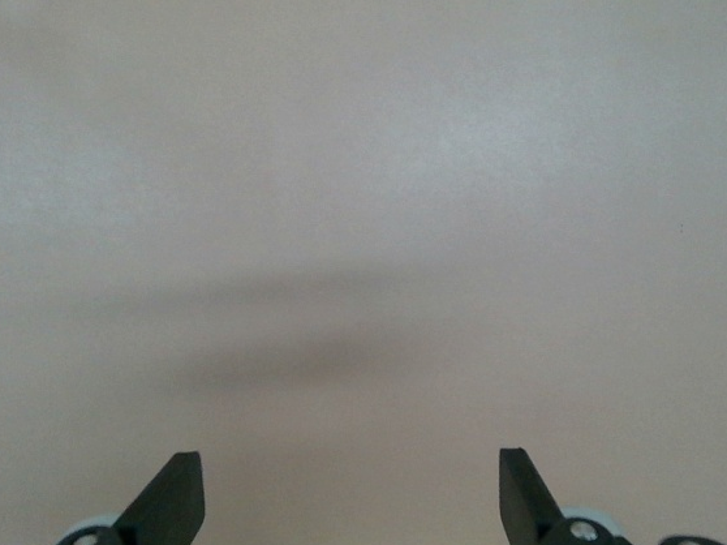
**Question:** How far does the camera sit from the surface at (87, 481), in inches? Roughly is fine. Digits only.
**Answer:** 27

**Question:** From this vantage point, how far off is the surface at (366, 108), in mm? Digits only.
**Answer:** 579

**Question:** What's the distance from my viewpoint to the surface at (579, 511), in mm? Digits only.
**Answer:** 635

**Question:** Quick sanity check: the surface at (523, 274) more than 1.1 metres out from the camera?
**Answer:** no

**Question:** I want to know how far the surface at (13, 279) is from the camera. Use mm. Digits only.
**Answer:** 648

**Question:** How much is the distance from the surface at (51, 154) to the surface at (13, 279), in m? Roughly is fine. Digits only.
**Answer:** 0.17

